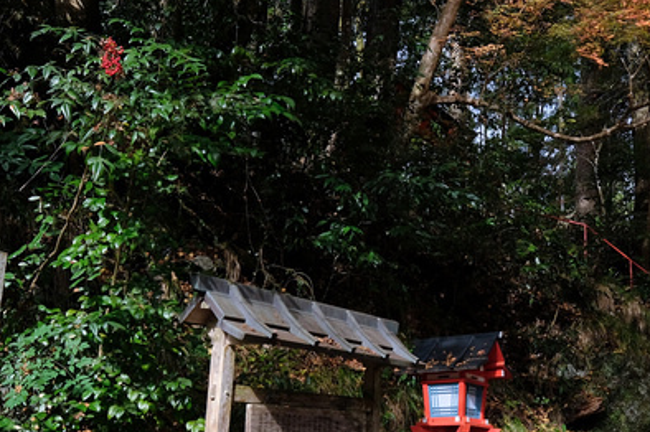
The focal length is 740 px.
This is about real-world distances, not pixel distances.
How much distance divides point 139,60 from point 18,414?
241 centimetres

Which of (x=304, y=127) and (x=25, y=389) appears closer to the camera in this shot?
(x=25, y=389)

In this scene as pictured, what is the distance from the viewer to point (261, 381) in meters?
5.94

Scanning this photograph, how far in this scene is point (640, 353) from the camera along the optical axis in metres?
10.1

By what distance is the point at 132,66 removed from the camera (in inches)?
211

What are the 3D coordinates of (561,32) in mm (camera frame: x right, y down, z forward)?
(3725, -2889, 11408)

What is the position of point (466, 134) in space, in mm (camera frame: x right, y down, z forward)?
(2139, -1225, 11040)

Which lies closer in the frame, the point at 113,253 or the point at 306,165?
the point at 113,253

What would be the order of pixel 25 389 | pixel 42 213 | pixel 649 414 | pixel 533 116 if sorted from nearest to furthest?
pixel 25 389 < pixel 42 213 < pixel 649 414 < pixel 533 116

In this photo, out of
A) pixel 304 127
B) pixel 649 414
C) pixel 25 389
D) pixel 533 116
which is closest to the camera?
pixel 25 389

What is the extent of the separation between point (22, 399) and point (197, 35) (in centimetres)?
370

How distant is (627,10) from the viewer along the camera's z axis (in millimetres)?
10564

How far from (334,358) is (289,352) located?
0.57 metres

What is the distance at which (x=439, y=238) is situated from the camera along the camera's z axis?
25.9ft

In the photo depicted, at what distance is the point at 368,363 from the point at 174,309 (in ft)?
4.41

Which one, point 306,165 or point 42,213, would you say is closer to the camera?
point 42,213

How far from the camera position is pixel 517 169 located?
10.5 meters

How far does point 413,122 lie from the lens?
8.49m

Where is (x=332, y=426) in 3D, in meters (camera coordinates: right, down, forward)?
(0.05, 1.38, 4.77)

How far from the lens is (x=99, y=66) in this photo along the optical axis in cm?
551

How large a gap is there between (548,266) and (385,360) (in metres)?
4.31

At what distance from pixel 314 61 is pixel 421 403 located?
3485 millimetres

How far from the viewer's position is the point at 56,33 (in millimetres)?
7217
